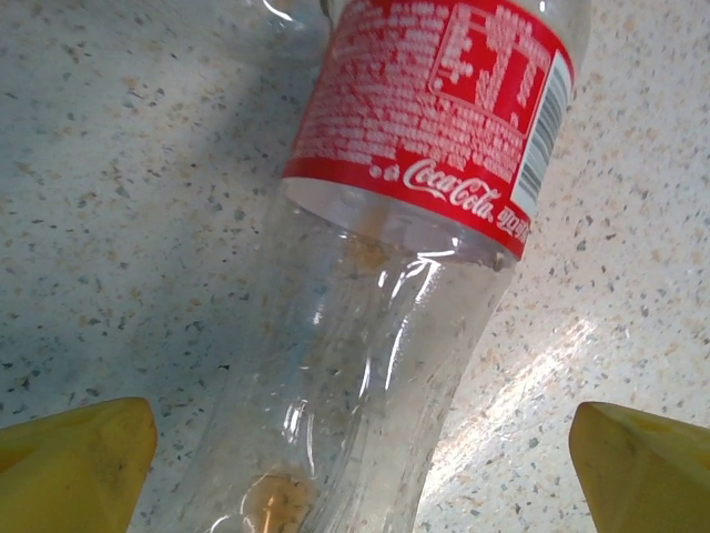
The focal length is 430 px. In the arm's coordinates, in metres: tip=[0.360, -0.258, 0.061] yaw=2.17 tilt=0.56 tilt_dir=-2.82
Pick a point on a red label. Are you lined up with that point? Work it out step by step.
Red label: at (437, 106)
Spot straight below the gripper: (337, 381)
Offset right in the picture ~ 0.012 m
Offset up in the picture ~ 0.064 m
Picture right, in the arm's axes = (cos(yaw), sin(yaw)) = (cos(2.17), sin(2.17)) = (-0.564, 0.826)
Picture up, in the arm's axes = (-sin(yaw), cos(yaw)) = (-0.826, -0.564)
Move = offset right * picture right + offset up * picture up = 0.012 * (-0.564, 0.826) + 0.064 * (-0.826, -0.564) = (-0.060, -0.026) m
Target = tip + move = (0.360, -0.258) + (-0.060, -0.026) = (0.300, -0.284) m
Length of the move = sqrt((-0.060)**2 + (-0.026)**2) = 0.065 m
Lined up (within 0.02 m)? 0.065 >= 0.02, so no
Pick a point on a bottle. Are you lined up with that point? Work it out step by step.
Bottle: at (397, 222)
Spot straight below the gripper: (337, 381)
Offset right in the picture ~ 0.006 m
Offset up in the picture ~ 0.042 m
Picture right, in the arm's axes = (cos(yaw), sin(yaw)) = (cos(2.17), sin(2.17)) = (-0.564, 0.826)
Picture up, in the arm's axes = (-sin(yaw), cos(yaw)) = (-0.826, -0.564)
Move = offset right * picture right + offset up * picture up = 0.006 * (-0.564, 0.826) + 0.042 * (-0.826, -0.564) = (-0.038, -0.019) m
Target = tip + move = (0.360, -0.258) + (-0.038, -0.019) = (0.322, -0.277) m
Length of the move = sqrt((-0.038)**2 + (-0.019)**2) = 0.042 m
Lined up (within 0.02 m)? 0.042 >= 0.02, so no
